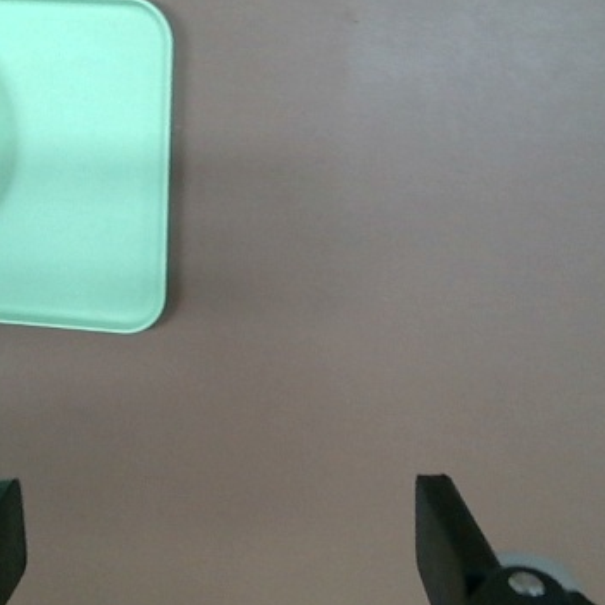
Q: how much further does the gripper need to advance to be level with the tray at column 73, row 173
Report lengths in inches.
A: ~15.1 inches
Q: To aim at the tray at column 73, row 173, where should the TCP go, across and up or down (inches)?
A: 5.5 inches to the left, then 2.9 inches up
